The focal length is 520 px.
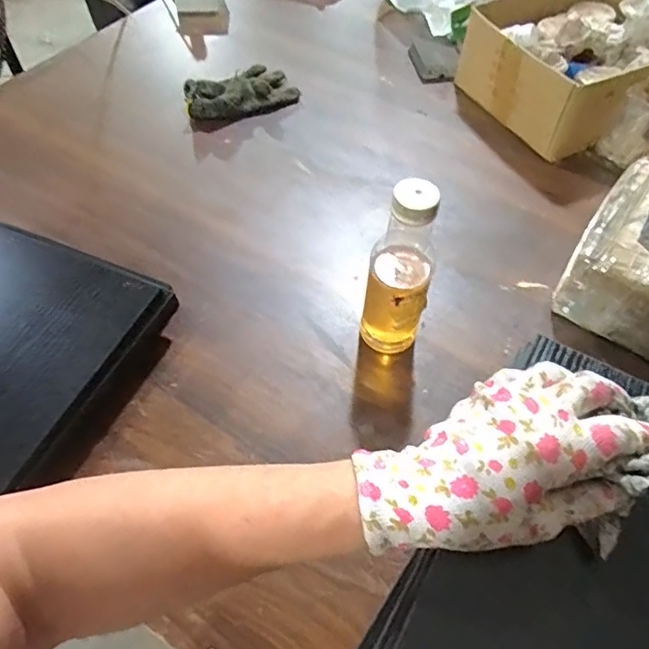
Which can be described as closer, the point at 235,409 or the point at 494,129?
the point at 235,409

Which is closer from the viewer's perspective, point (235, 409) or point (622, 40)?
point (235, 409)

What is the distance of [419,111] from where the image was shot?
2.703 ft

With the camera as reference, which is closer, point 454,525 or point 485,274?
point 454,525

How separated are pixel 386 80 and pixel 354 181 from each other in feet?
0.85

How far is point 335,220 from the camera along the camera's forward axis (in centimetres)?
69.2

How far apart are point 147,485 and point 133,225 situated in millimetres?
513

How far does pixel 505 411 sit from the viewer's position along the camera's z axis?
0.29 meters

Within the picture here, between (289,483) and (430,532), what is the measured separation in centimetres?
7.9

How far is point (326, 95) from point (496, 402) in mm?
675

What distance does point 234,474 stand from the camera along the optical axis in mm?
294

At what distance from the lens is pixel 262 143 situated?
76.6cm

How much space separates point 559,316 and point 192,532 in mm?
501

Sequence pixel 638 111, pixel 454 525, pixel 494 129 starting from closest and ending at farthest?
pixel 454 525 → pixel 638 111 → pixel 494 129

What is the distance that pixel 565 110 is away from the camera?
0.70m

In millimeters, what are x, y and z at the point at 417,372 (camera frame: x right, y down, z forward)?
(102, 52, 570)

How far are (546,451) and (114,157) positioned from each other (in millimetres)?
710

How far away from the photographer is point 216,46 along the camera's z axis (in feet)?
2.89

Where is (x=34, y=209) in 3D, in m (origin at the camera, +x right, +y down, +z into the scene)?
(-0.404, -0.160, 0.728)

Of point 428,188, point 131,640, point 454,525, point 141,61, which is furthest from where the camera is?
point 131,640

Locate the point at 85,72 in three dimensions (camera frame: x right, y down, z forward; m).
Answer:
(-0.384, -0.404, 0.841)

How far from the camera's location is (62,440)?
1.587 feet

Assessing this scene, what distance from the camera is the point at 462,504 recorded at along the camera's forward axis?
0.874 ft
